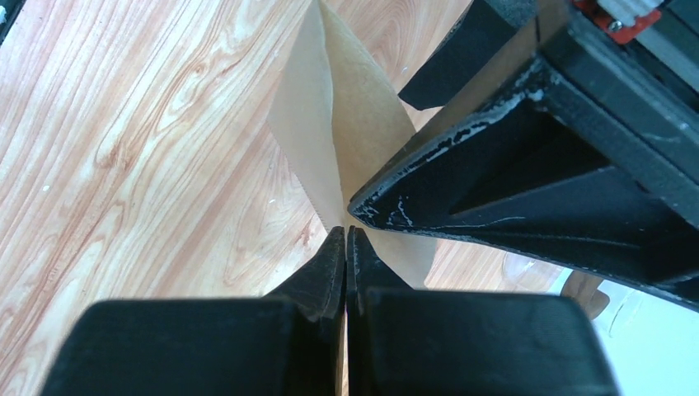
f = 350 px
Let me know the depth of the point at (255, 176).
=> 9.7 inches.
distance camera the point at (266, 125)
=> 9.3 inches.
Check: the point at (436, 167) nearer than 8 inches to camera? True or false?
=> True.
Could you estimate how far the point at (668, 212) is from the camera?
=> 3.1 inches.
